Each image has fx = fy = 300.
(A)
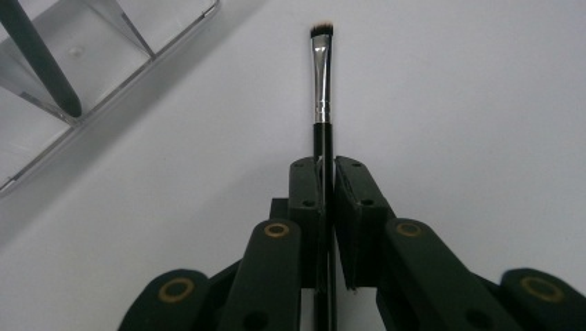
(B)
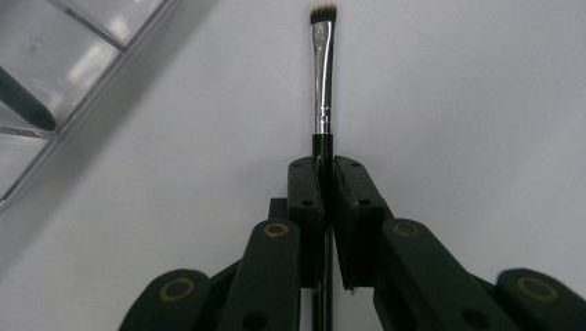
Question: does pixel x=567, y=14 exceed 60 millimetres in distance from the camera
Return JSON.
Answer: {"estimate": true}

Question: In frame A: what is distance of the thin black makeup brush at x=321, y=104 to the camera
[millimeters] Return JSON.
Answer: {"estimate_mm": 123}

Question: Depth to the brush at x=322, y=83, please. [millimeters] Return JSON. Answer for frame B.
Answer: {"estimate_mm": 111}

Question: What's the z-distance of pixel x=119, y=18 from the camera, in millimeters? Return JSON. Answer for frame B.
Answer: {"estimate_mm": 109}

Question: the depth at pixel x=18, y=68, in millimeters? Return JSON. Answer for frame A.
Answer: {"estimate_mm": 127}

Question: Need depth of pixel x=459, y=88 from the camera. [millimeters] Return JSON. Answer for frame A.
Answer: {"estimate_mm": 125}

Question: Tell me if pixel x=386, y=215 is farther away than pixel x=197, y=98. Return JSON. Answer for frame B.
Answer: {"estimate": false}

